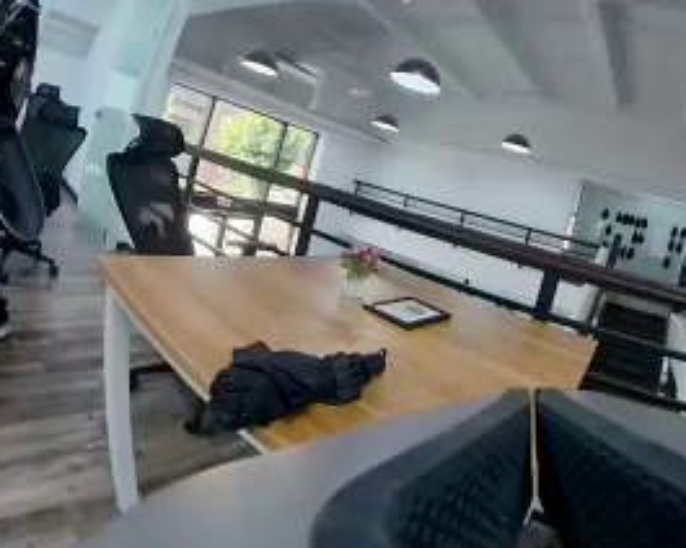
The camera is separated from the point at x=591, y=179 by 482.9 cm.
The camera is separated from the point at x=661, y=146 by 413.8 cm.
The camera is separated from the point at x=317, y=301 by 105.0 cm.
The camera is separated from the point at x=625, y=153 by 450.8 cm.
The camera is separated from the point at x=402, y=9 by 446.1 cm.
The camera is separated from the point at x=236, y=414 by 51.7 cm.
